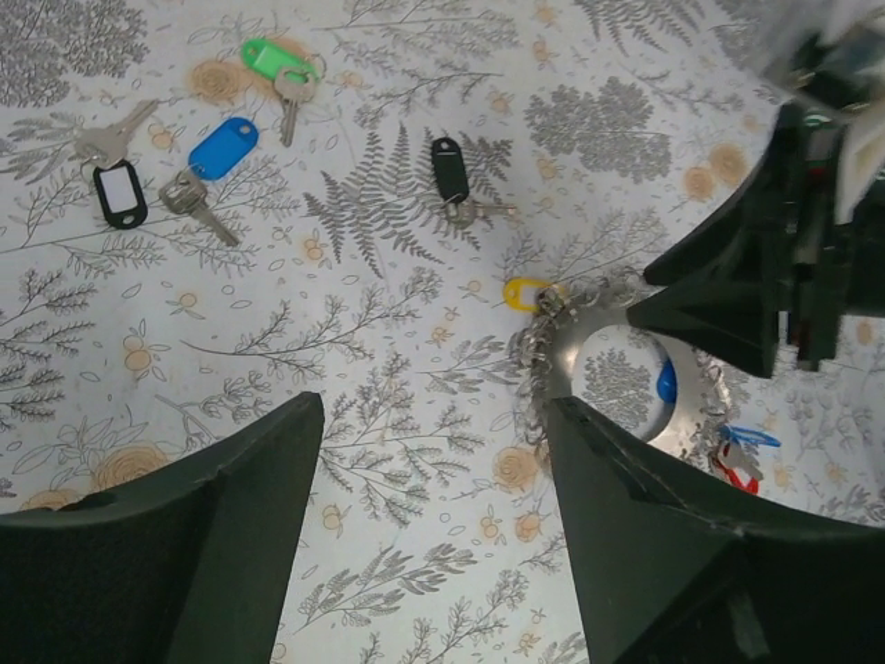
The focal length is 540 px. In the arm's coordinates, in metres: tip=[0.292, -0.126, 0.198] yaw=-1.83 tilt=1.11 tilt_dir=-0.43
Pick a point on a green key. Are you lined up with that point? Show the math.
Green key: pixel (266, 58)
Going straight down, the gripper lands at: (336, 429)
Gap right in the picture ~ -0.056 m
Gap up in the picture ~ 0.232 m
Picture right, in the arm's axes = (cos(yaw), sin(yaw)) = (cos(-1.83), sin(-1.83)) = (-0.256, -0.967)
Picture up, in the arm's axes = (-sin(yaw), cos(yaw)) = (0.967, -0.256)
Move = gap right * picture right + gap up * picture up = -0.056 * (-0.256, -0.967) + 0.232 * (0.967, -0.256) = (0.239, -0.005) m
New position = tip + move = (0.292, -0.126) + (0.239, -0.005) = (0.531, -0.131) m
Length of the move = sqrt(0.239**2 + (-0.005)**2) = 0.239 m
Lined up (within 0.02 m)? 0.239 >= 0.02, so no
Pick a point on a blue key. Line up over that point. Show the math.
Blue key: pixel (231, 141)
Going straight down, the gripper lands at: (336, 429)
Gap right in the picture ~ -0.072 m
Gap up in the picture ~ 0.171 m
Picture right, in the arm's axes = (cos(yaw), sin(yaw)) = (cos(-1.83), sin(-1.83)) = (-0.256, -0.967)
Picture up, in the arm's axes = (-sin(yaw), cos(yaw)) = (0.967, -0.256)
Move = gap right * picture right + gap up * picture up = -0.072 * (-0.256, -0.967) + 0.171 * (0.967, -0.256) = (0.184, 0.026) m
New position = tip + move = (0.292, -0.126) + (0.184, 0.026) = (0.476, -0.100) m
Length of the move = sqrt(0.184**2 + 0.026**2) = 0.186 m
Lined up to begin with (within 0.02 m)? 0.186 >= 0.02, so no
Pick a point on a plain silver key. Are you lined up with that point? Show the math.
Plain silver key: pixel (183, 194)
Going straight down, the gripper lands at: (336, 429)
Gap right in the picture ~ -0.096 m
Gap up in the picture ~ 0.135 m
Picture right, in the arm's axes = (cos(yaw), sin(yaw)) = (cos(-1.83), sin(-1.83)) = (-0.256, -0.967)
Picture up, in the arm's axes = (-sin(yaw), cos(yaw)) = (0.967, -0.256)
Move = gap right * picture right + gap up * picture up = -0.096 * (-0.256, -0.967) + 0.135 * (0.967, -0.256) = (0.155, 0.058) m
New position = tip + move = (0.292, -0.126) + (0.155, 0.058) = (0.447, -0.068) m
Length of the move = sqrt(0.155**2 + 0.058**2) = 0.165 m
Lined up (within 0.02 m)? 0.165 >= 0.02, so no
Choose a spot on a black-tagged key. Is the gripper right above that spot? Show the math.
Black-tagged key: pixel (118, 187)
Going straight down, the gripper lands at: (336, 429)
Gap right in the picture ~ -0.129 m
Gap up in the picture ~ 0.131 m
Picture right, in the arm's axes = (cos(yaw), sin(yaw)) = (cos(-1.83), sin(-1.83)) = (-0.256, -0.967)
Picture up, in the arm's axes = (-sin(yaw), cos(yaw)) = (0.967, -0.256)
Move = gap right * picture right + gap up * picture up = -0.129 * (-0.256, -0.967) + 0.131 * (0.967, -0.256) = (0.160, 0.091) m
New position = tip + move = (0.292, -0.126) + (0.160, 0.091) = (0.452, -0.035) m
Length of the move = sqrt(0.160**2 + 0.091**2) = 0.184 m
Lined up (within 0.02 m)? 0.184 >= 0.02, so no
